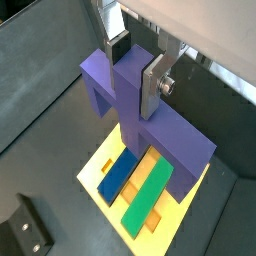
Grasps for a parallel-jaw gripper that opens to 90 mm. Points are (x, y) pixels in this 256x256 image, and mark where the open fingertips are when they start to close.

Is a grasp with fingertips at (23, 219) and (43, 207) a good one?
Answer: Yes

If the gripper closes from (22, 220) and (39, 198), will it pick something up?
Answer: Yes

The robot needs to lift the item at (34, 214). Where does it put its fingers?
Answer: [[30, 227], [42, 209]]

